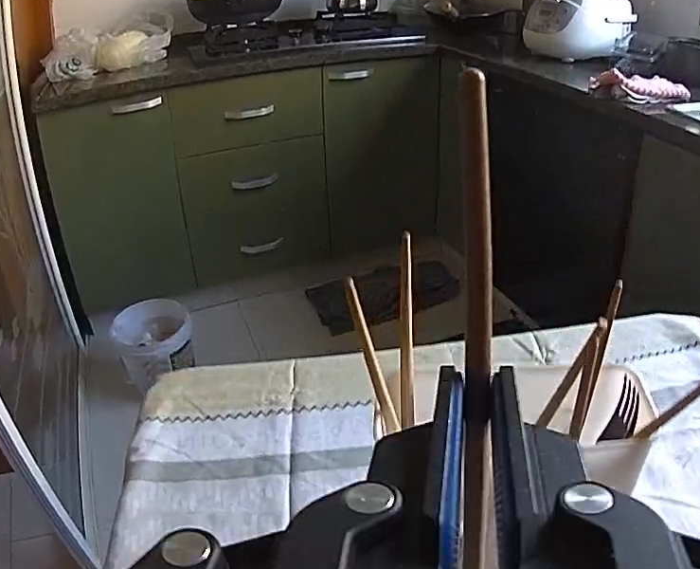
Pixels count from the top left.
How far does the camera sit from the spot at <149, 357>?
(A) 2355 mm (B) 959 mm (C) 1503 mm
C
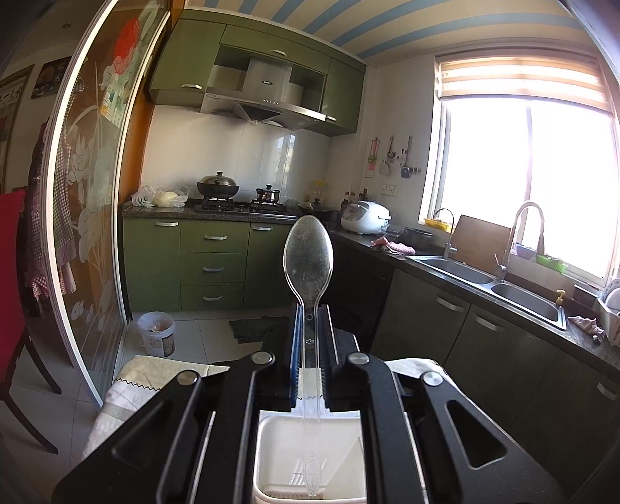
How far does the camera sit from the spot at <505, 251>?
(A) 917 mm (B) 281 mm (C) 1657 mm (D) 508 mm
A
